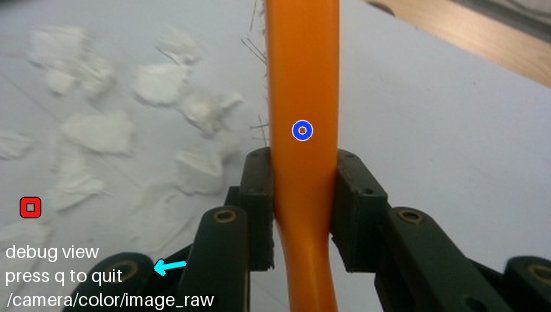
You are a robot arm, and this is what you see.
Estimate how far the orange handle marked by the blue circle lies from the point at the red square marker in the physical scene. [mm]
My estimate is 225 mm.
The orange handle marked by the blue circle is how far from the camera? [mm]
Around 86 mm.
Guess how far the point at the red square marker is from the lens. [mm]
About 204 mm from the camera.
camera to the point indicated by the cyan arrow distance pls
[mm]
Approximately 62 mm.
